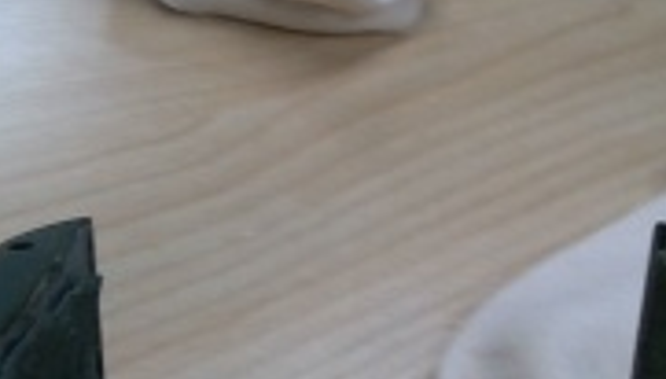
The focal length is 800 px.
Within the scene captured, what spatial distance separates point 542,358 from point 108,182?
95 millimetres

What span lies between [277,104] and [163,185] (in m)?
0.041

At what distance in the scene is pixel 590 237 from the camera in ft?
0.609

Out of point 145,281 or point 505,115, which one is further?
point 505,115

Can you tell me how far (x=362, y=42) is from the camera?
223 mm

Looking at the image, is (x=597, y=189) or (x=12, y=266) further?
(x=597, y=189)

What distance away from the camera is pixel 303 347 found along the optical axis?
149mm

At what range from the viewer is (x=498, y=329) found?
16.2 cm

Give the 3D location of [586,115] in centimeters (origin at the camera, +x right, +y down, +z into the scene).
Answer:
(6.8, -1.9, 22.3)

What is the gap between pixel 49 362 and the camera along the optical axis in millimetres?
77

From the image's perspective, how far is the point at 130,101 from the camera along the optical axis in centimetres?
18.6

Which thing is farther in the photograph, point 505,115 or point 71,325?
point 505,115

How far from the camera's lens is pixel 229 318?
14.9 centimetres

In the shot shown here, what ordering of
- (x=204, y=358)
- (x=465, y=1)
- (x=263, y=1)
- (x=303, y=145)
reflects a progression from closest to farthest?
(x=204, y=358) < (x=303, y=145) < (x=263, y=1) < (x=465, y=1)

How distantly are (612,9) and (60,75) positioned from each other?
0.177m

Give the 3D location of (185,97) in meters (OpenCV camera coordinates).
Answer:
(-0.035, -0.021, 0.191)

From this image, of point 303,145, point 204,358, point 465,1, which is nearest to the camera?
point 204,358

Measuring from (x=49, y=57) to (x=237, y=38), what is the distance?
0.158 feet

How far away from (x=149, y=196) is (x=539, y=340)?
8.5 centimetres

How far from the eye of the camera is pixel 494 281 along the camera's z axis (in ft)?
0.565

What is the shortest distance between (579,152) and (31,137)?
0.135 m

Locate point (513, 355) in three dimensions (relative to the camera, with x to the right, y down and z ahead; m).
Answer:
(0.035, 0.033, 0.158)

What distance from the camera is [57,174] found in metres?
0.165
